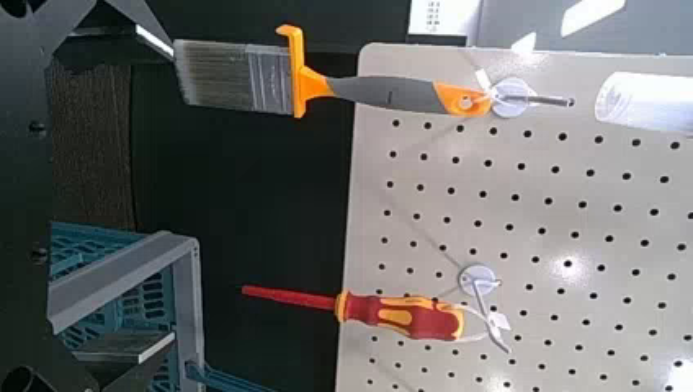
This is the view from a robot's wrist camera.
[request] How far is point 556,320 from where the picture was taken in mm?
[reply] 347
[request] Point 612,62 vs point 180,133, which is nearer the lens?
[reply] point 612,62
[request] What's the distance from my viewpoint to point 626,268 in mm?
[reply] 323
[request] Depth to point 499,187, please. Report lengths in mm.
[reply] 326
